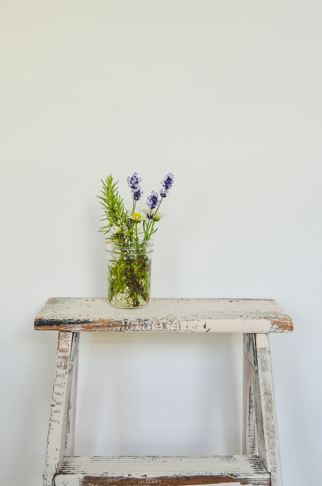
Q1. Camera-to-glass mason jar near [129, 273] range? Report lengths in centimetres. Roughly is fine. Just the number.
A1. 76

Q2. Before I do anything, I need to know how wide the glass mason jar near [129, 273] is. Report lengths in centimetres. Roughly is fine. Just the number.
A2. 6

Q3. How long is the glass mason jar near [129, 273] in actual size? Report lengths in centimetres. Roughly is fine. Just the number.
A3. 10

Q4. Distance between the flower arrangement near [131, 240] and the jar rim near [130, 247] please
Report lengths in centimetres. Roughly is fine. Just the number.
A4. 2

Q5. What's the biggest dimension of the jar rim near [130, 247]? Report lengths in centimetres. Roughly is fine. Just the number.
A5. 7

Q6. Whats the length of the flower arrangement near [131, 240]
Report lengths in centimetres. Roughly is fine. Just the number.
A6. 20

